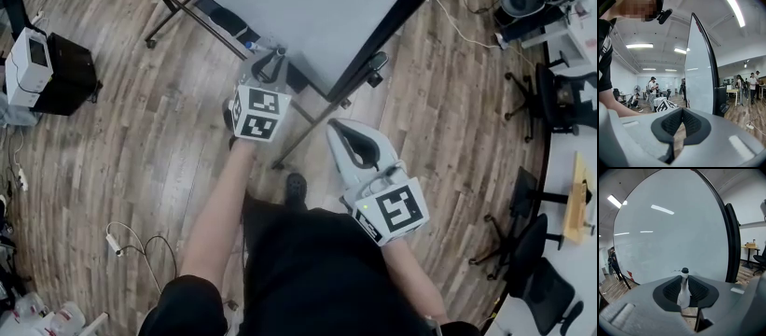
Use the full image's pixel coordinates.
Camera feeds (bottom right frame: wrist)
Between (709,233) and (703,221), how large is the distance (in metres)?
0.037

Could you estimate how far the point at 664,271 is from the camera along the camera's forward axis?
18.2 cm

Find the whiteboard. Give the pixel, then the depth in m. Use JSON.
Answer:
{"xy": [667, 234], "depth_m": 0.145}

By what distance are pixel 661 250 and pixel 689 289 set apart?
0.143m

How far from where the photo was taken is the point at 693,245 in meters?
0.135

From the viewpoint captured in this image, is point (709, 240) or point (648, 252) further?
point (648, 252)

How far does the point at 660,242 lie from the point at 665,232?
3.9 centimetres

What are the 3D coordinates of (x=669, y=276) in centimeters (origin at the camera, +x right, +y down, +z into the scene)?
(-5.1, 9.3, 18.1)

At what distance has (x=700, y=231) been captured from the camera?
122mm

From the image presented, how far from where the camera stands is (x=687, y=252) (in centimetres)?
14.4

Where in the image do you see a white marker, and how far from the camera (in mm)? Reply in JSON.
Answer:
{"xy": [683, 290], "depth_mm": 114}

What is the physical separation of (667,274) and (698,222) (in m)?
0.208

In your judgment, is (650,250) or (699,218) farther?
(650,250)

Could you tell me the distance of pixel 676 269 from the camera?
16.6cm

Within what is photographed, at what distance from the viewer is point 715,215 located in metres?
0.100

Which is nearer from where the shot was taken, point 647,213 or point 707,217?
point 707,217

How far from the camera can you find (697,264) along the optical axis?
14.5cm

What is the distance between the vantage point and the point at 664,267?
7.00 inches

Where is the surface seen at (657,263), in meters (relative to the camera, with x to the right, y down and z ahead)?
(-0.099, 0.043, 0.182)
